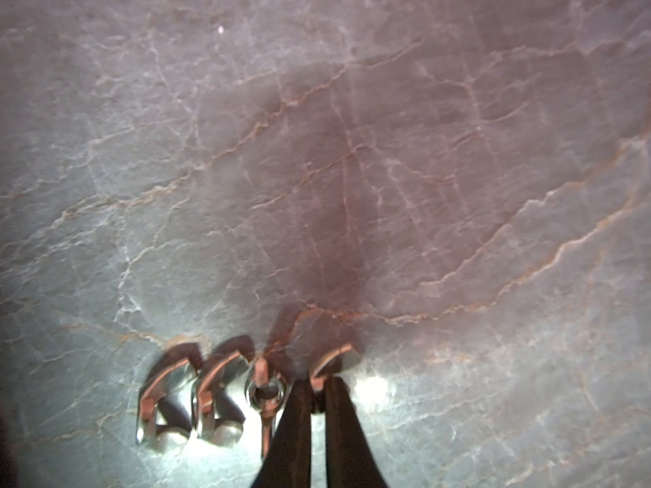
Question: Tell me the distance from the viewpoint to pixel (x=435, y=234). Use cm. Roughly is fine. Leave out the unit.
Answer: 10

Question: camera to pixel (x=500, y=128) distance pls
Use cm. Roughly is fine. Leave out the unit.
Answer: 10

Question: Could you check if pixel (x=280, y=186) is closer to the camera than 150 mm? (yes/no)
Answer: Yes

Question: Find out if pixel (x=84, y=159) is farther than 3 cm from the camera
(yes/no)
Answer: Yes

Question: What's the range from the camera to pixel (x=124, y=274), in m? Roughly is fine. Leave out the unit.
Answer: 0.09

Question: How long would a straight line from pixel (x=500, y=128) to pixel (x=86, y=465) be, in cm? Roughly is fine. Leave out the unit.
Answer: 19

